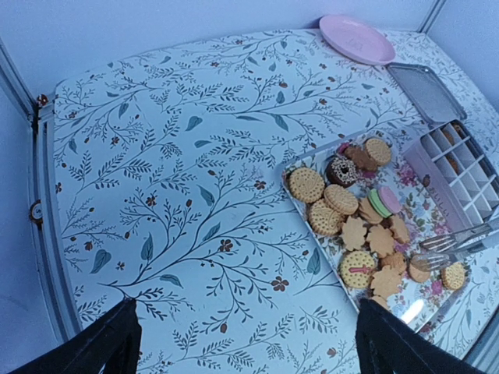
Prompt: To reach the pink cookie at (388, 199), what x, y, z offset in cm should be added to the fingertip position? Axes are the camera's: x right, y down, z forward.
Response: (19.2, -3.1, 23.3)

